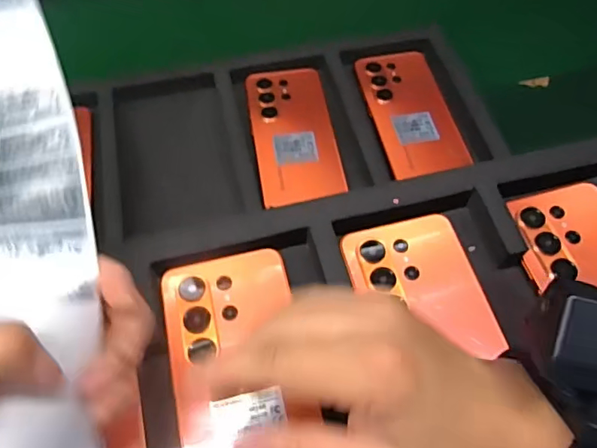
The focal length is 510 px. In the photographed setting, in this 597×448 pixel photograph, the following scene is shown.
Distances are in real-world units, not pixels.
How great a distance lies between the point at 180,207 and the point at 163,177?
1.70 inches

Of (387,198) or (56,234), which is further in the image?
(387,198)

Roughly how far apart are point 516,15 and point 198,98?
2.150m

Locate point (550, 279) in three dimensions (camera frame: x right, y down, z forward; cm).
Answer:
(16.0, 3.5, 32.5)

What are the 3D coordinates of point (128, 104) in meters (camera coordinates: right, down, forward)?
(-0.170, -0.120, 0.508)

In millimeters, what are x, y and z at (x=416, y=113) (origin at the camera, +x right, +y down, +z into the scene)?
(117, -111, 508)

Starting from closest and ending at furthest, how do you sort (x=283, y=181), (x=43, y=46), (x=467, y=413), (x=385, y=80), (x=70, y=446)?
(x=467, y=413) → (x=70, y=446) → (x=43, y=46) → (x=283, y=181) → (x=385, y=80)

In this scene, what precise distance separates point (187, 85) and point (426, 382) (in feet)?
1.453

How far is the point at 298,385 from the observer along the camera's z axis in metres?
0.175

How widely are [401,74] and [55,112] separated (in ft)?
1.155

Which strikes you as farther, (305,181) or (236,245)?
(305,181)

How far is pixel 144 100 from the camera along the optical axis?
1.696ft

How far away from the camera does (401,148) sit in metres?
0.484

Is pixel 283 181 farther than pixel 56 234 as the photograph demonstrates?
Yes

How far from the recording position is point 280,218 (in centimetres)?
33.5

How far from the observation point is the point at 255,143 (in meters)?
0.488

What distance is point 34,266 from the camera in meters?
0.207

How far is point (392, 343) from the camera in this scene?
174 millimetres

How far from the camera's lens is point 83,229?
0.725 ft

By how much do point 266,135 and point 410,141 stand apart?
0.139 m

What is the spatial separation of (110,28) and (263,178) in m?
0.498

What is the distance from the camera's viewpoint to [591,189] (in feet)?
1.161

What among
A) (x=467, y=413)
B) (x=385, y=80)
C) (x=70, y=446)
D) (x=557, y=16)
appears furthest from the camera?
(x=557, y=16)
